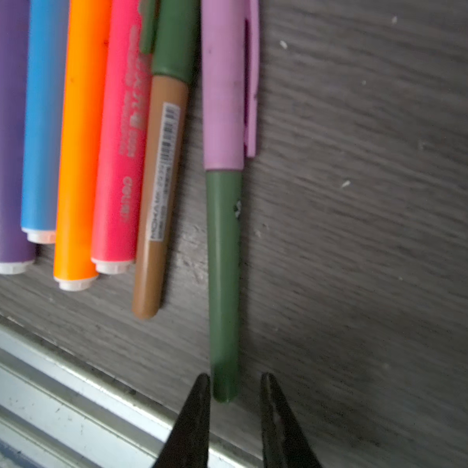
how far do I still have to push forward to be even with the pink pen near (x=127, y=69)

2.9 cm.

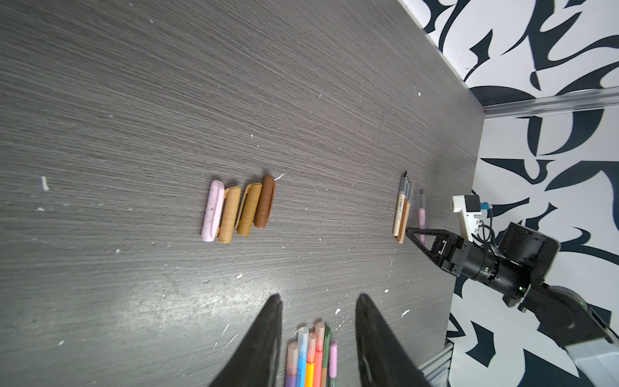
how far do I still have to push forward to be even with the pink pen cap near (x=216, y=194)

13.0 cm.

